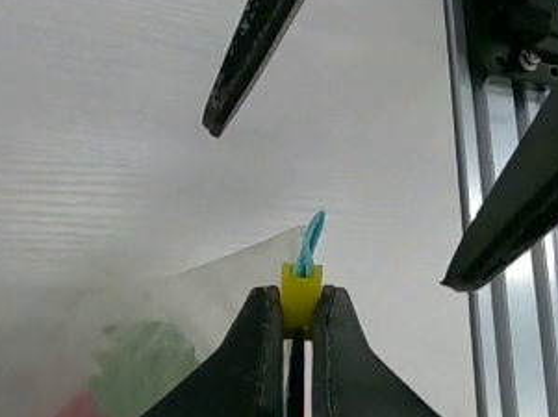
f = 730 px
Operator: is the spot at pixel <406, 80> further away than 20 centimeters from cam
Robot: Yes.
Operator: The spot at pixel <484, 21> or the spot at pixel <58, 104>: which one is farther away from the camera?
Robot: The spot at pixel <484, 21>.
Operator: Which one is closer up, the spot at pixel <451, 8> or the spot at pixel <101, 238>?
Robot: The spot at pixel <101, 238>.
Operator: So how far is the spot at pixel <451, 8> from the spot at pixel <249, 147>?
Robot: 16.9 centimeters.
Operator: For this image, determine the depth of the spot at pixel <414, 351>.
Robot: 36.3 centimeters.
